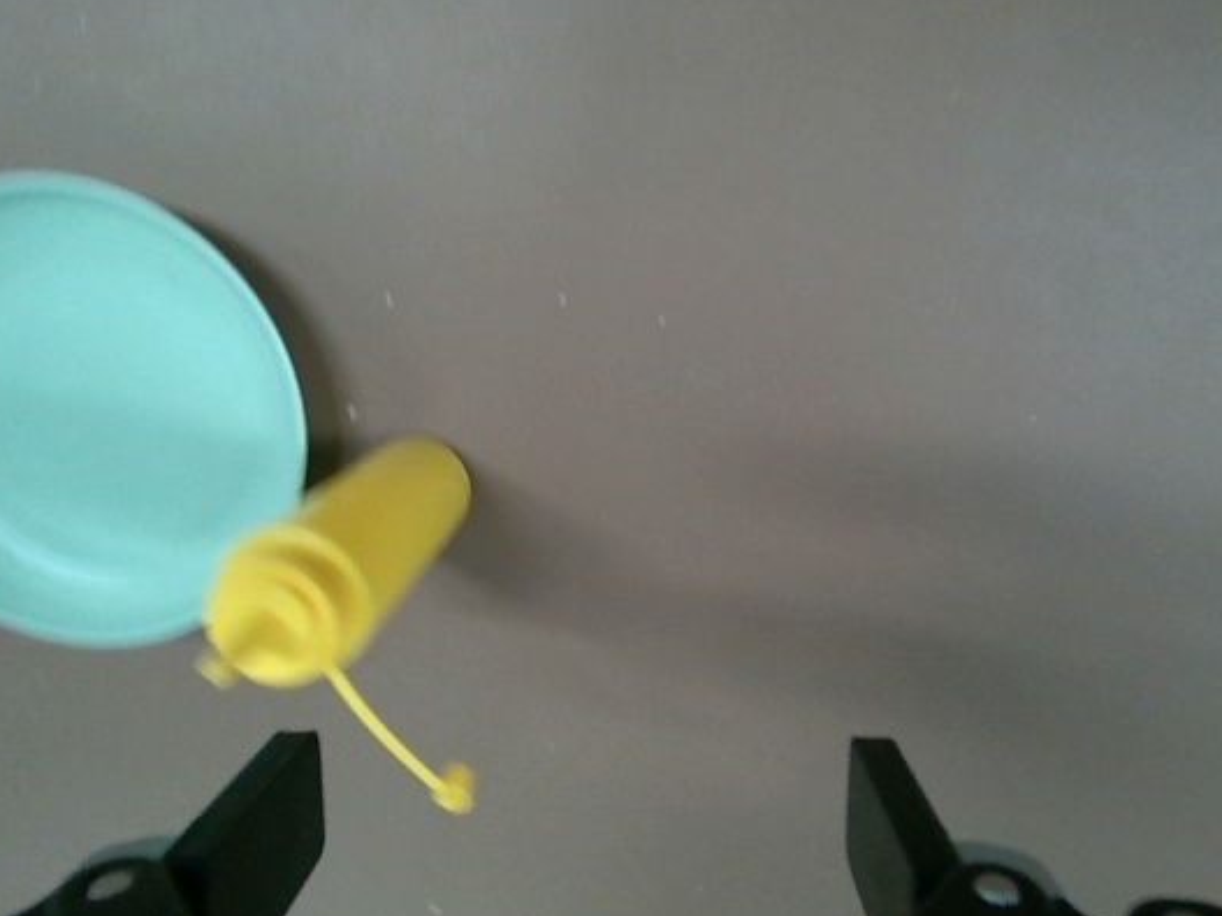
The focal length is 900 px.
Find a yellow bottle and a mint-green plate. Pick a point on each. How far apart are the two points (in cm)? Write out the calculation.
Yellow bottle: at (314, 583), depth ~ 25.3 cm
Mint-green plate: at (103, 397), depth ~ 39.1 cm
Gap in the image plane ~ 15.7 cm
Depth gap = 39.1 - 25.3 = 13.8 cm
Straight-line distance = sqrt(gap in the image plane**2 + depth gap**2) = sqrt(15.7**2 + 13.8**2) = 20.9 cm
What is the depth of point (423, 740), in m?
0.428
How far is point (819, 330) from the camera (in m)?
0.381
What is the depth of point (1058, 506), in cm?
39.5
